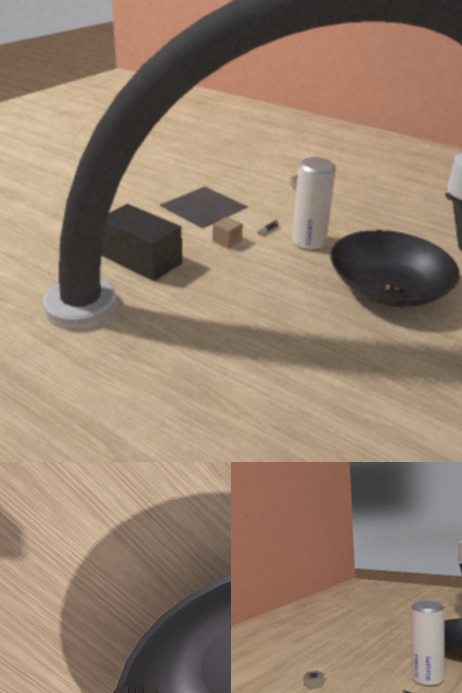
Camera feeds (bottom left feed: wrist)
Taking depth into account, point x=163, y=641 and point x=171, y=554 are 5cm apart.
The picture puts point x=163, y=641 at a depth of 20cm.
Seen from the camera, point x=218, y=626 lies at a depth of 21cm.
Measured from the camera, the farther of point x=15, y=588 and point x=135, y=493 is point x=15, y=588.
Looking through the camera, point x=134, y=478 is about 18cm away.
